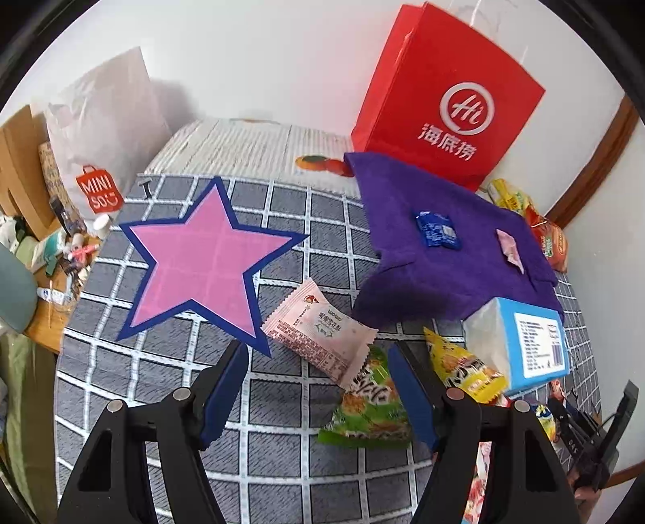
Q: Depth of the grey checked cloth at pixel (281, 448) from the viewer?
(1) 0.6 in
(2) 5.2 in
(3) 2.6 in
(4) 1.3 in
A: 2
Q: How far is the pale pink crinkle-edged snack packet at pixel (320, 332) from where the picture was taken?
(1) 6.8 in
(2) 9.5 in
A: 1
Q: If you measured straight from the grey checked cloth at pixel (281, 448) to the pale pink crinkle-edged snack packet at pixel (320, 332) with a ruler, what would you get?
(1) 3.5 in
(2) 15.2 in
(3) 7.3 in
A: 1
